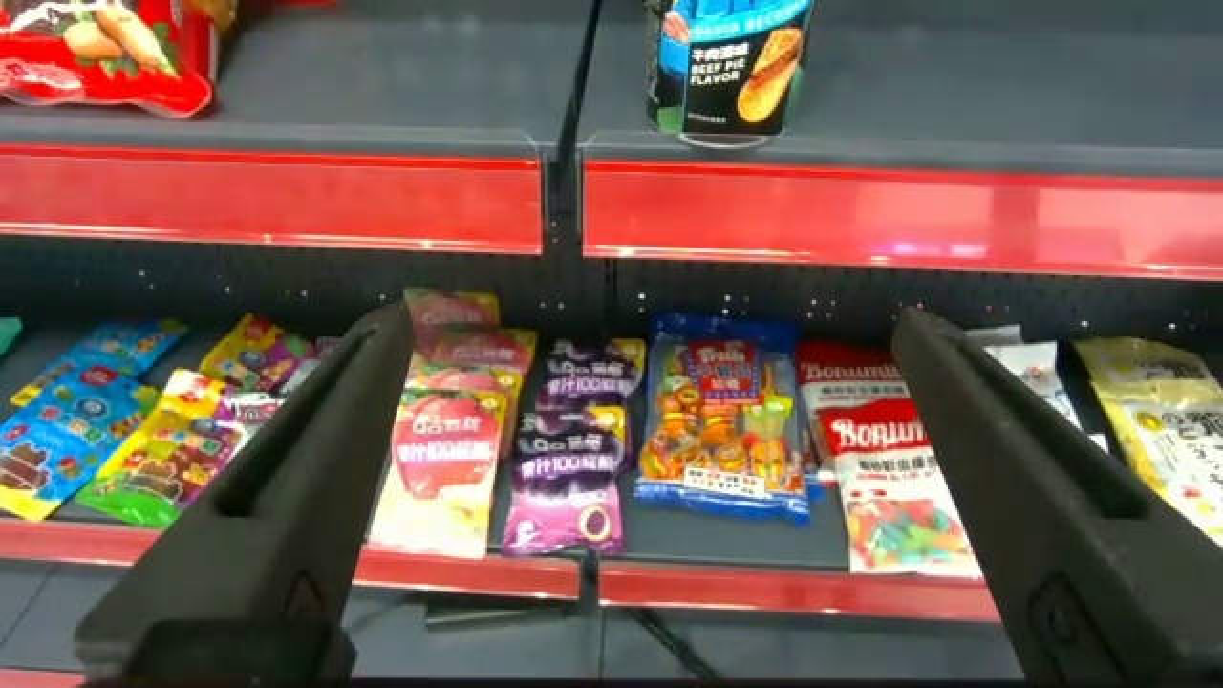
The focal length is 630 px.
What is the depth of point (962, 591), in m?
0.552
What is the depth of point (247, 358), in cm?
68.7
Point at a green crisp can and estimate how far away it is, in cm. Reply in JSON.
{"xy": [729, 44], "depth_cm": 22.7}
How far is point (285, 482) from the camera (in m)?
0.083
